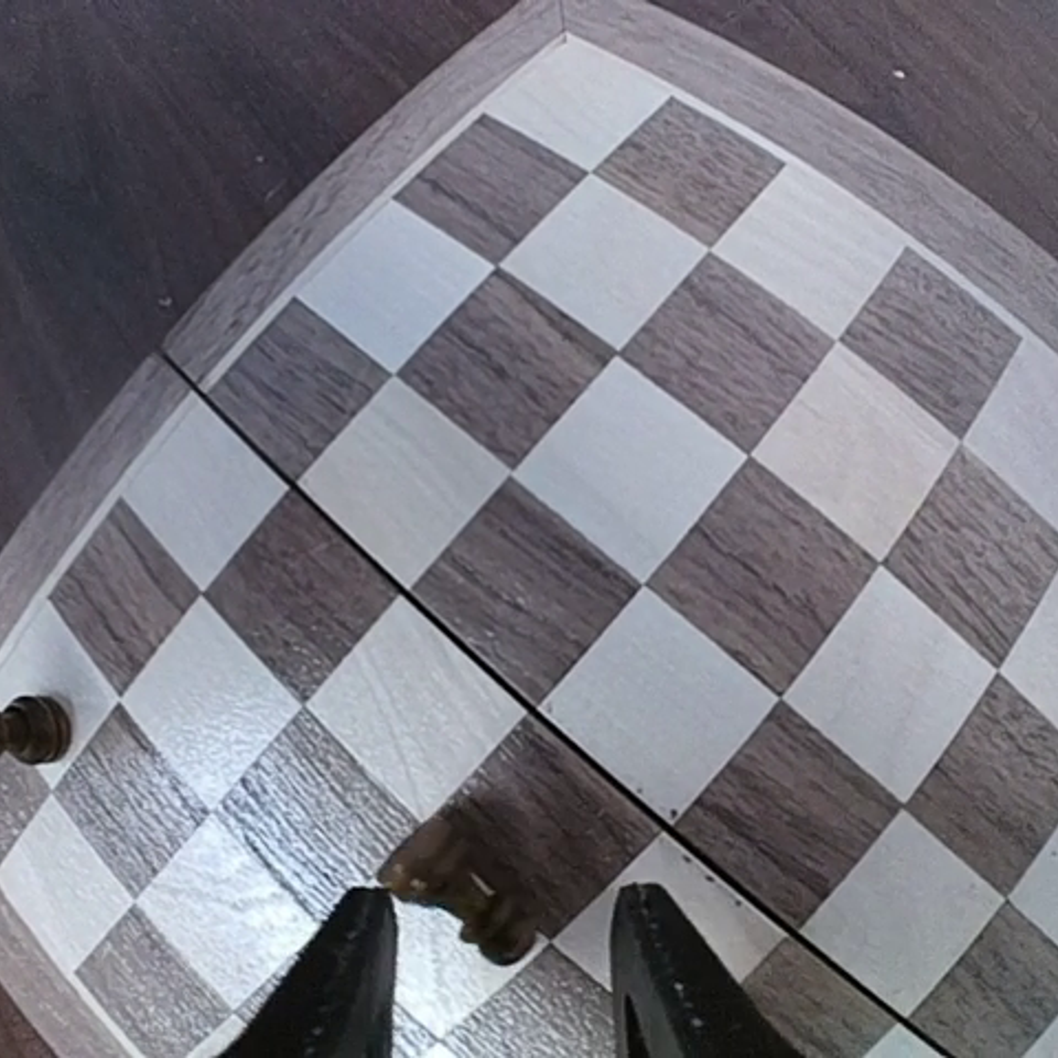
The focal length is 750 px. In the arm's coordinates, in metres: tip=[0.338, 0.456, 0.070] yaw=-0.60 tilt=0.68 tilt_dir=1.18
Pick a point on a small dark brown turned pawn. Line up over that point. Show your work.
Small dark brown turned pawn: at (31, 728)
Where the gripper would land: (529, 879)
Offset right in the image: about -0.100 m
Offset up in the image: about 0.022 m
Image right, in the arm's axes = (cos(yaw), sin(yaw)) = (cos(-0.60), sin(-0.60)) = (0.825, -0.565)
Image up, in the arm's axes = (-sin(yaw), cos(yaw)) = (0.565, 0.825)
Move = offset right * image right + offset up * image up = -0.100 * (0.825, -0.565) + 0.022 * (0.565, 0.825) = (-0.070, 0.075) m
Target = tip + move = (0.338, 0.456) + (-0.070, 0.075) = (0.268, 0.531) m
Distance to move = sqrt((-0.070)^2 + 0.075^2) = 0.103 m
Already lined up (within 0.02 m)? 0.103 >= 0.02, so no
